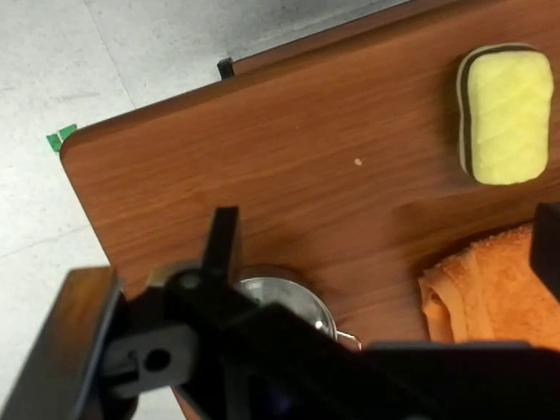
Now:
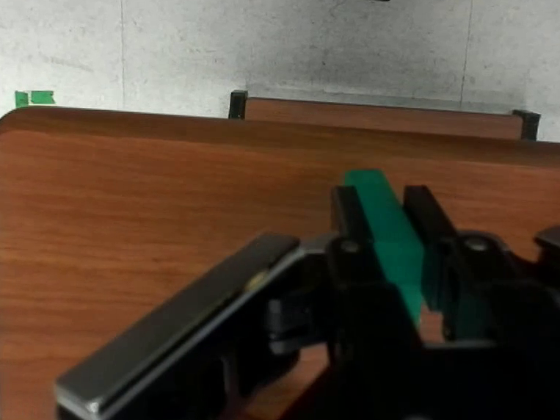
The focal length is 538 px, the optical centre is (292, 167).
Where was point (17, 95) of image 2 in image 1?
[49, 138]
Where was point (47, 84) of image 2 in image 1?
[68, 120]
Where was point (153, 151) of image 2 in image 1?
[158, 126]
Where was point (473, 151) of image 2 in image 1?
[348, 46]
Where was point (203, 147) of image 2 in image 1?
[186, 111]
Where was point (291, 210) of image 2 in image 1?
[253, 127]
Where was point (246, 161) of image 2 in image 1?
[214, 109]
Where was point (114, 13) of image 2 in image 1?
[95, 39]
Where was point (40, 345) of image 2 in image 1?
[143, 268]
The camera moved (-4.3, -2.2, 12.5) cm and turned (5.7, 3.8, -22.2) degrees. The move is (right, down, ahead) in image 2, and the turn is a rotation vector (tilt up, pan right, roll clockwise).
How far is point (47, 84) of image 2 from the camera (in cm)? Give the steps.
Same point in image 1: (68, 120)
Lens distortion: small
With the camera's turn undone = (68, 120) rotated by (-5.7, -3.8, 22.2) degrees = (54, 82)
Disparity in x = 54 − 47 = 7 px, too small to triangulate
Estimated depth ≈ 96.9 cm
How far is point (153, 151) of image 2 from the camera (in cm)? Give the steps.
Same point in image 1: (158, 126)
Lens distortion: small
With the camera's turn undone = (158, 126) rotated by (-5.7, -3.8, 22.2) degrees = (137, 123)
Disparity in y = 123 − 151 = -28 px
Pixels from centre = 123 − 167 = -44 px
Depth = (focal length × move down − pixels from centre × move ahead) / disparity = (538 × (-2.2) − (-44) × 12.5) / (-28) = (-1183.6 − (-550)) / (-28) = -633.6 / (-28) = 22.6 cm
